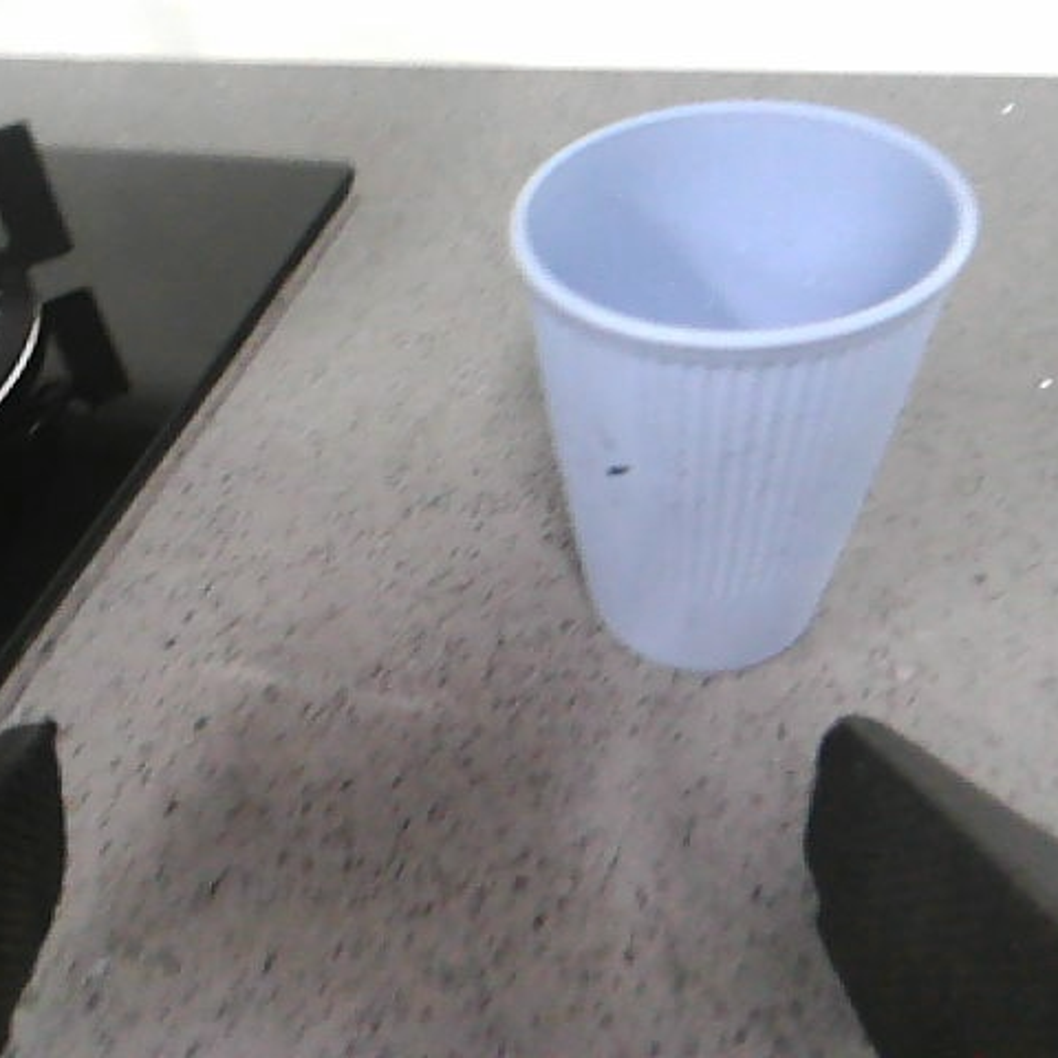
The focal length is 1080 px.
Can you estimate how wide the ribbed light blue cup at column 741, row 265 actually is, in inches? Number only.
2.9

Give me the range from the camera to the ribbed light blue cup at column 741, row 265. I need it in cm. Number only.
24.6

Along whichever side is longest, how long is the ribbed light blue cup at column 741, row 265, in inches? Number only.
4.5

